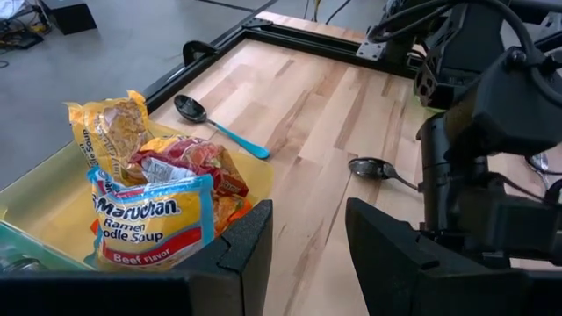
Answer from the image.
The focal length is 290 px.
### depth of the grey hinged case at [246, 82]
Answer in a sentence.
I can't find the grey hinged case in this picture.

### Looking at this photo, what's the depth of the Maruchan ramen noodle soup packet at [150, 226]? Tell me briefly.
Looks like 0.243 m.

